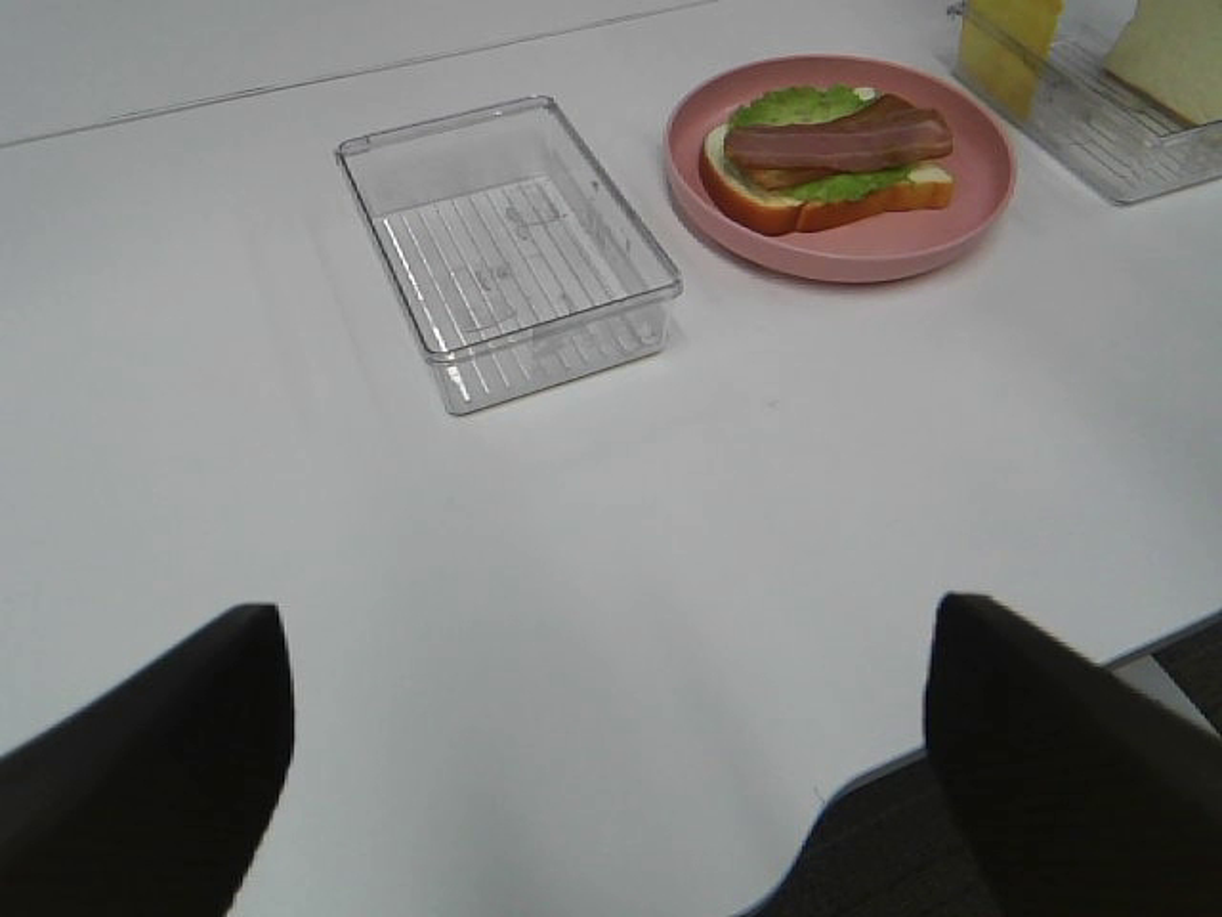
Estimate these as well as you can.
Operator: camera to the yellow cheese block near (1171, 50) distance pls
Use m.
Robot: About 0.629 meters.
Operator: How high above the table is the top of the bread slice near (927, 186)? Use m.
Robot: It reaches 0.024 meters.
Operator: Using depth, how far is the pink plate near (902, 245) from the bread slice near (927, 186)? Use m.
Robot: 0.043 meters or so.
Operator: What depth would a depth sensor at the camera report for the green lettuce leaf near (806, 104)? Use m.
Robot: 0.606 meters, roughly.
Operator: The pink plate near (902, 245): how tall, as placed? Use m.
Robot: It stands 0.030 meters high.
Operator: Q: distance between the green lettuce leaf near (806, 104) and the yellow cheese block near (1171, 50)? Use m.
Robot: Roughly 0.251 meters in a straight line.
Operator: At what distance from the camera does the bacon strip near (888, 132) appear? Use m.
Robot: Somewhere near 0.568 meters.
